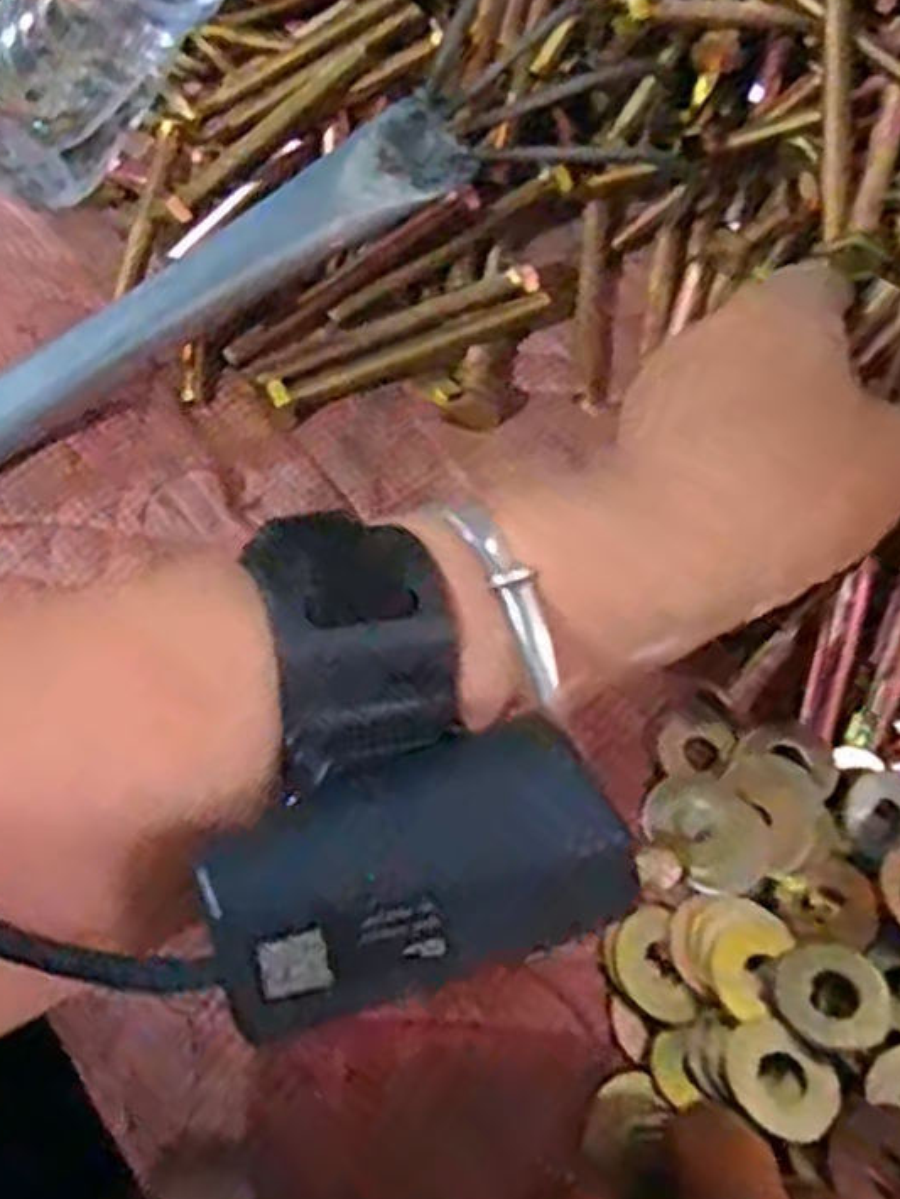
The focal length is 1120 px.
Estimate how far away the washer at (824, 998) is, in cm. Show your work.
Edge pixels: (771, 998), (891, 998)
Physical size ≈ 2.8 cm
Apparent size = 891 - 771 = 120 px
Distance from the camera = focal length × physical size / apparent size = 1120 × 2.8 / 120 = 26.1 cm
